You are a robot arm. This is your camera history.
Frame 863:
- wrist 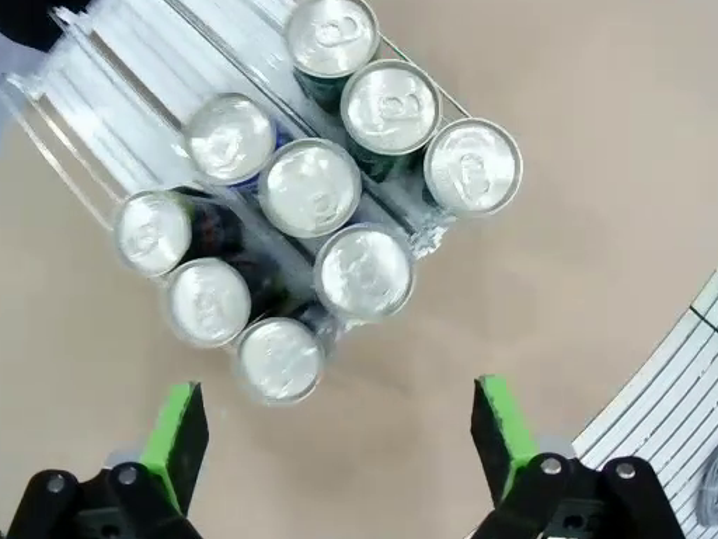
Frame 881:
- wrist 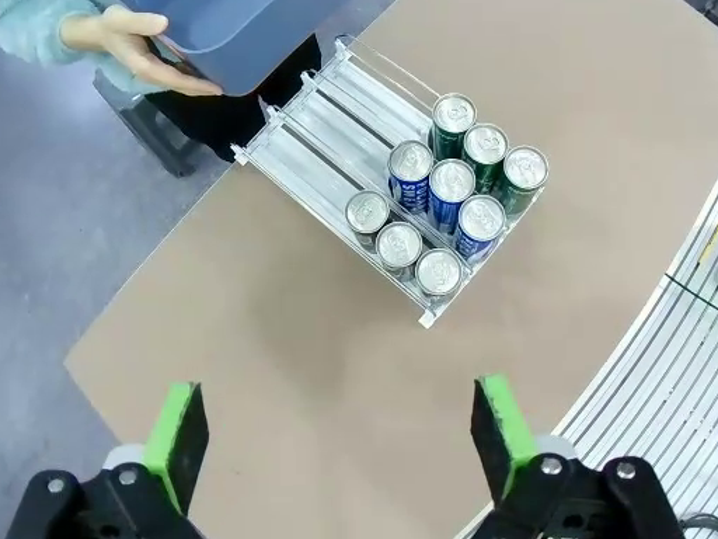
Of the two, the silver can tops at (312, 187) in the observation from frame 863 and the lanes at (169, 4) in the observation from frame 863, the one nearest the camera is the silver can tops.
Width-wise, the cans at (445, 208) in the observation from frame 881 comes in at 1.6 in.
